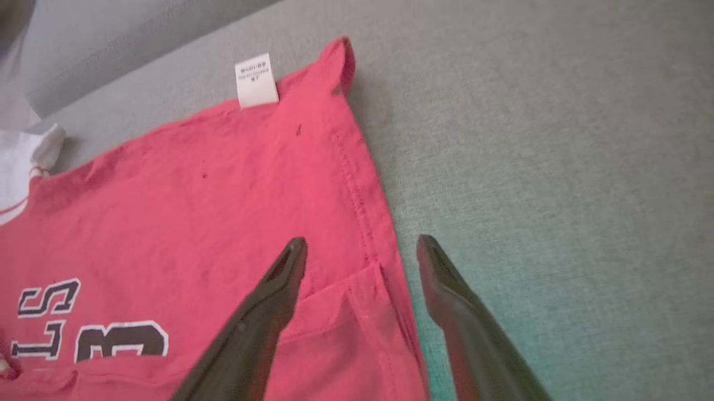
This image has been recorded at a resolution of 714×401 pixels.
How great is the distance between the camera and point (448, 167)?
14.8 cm

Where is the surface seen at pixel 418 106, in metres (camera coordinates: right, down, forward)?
(0.036, -0.070, 0.163)

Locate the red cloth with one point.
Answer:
(167,194)

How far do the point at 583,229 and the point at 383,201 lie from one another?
95 mm

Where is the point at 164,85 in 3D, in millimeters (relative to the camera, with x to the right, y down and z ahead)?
(-170, -122, 237)

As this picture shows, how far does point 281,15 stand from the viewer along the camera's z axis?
0.229 m

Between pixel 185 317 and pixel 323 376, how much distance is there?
0.087m

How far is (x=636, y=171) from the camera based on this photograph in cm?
12.8

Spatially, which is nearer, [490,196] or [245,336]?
[245,336]

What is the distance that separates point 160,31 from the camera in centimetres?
36.7

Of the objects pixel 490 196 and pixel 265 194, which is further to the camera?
pixel 265 194

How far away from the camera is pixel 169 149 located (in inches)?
7.50

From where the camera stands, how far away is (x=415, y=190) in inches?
5.83

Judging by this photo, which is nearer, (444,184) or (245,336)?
(245,336)

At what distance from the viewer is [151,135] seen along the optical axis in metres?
0.194

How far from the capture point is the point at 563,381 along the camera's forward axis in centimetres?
11.4

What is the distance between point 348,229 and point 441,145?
7.0 centimetres

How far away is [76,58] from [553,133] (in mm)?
602
